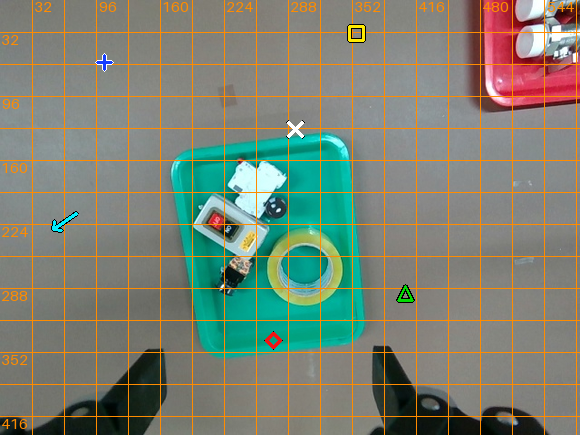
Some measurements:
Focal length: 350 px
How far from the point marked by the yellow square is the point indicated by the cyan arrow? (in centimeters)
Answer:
55.7
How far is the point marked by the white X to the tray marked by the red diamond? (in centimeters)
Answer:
33.8
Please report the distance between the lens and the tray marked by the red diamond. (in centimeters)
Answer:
57.3
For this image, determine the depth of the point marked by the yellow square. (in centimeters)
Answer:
51.0
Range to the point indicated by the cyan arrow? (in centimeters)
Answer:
55.6
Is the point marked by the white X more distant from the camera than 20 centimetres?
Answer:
yes
